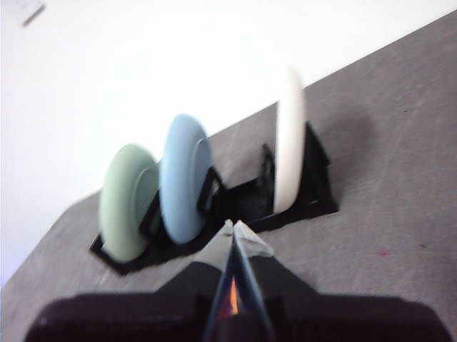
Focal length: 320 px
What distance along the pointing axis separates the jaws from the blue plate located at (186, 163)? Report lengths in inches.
10.8

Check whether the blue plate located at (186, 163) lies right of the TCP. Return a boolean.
false

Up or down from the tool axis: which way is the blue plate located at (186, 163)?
down

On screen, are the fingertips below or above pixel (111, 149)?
below

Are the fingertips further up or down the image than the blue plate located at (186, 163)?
down

